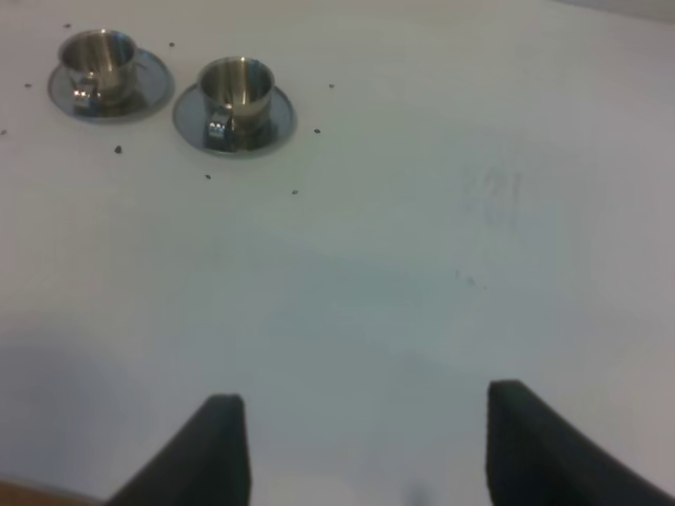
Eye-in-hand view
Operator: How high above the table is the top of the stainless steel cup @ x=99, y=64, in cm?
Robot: about 4.5 cm
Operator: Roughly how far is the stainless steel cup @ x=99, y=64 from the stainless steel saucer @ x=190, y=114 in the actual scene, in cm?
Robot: about 8.6 cm
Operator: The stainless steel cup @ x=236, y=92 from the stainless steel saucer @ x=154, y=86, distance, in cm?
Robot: about 7.6 cm
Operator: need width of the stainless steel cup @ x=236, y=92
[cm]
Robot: about 5.8 cm
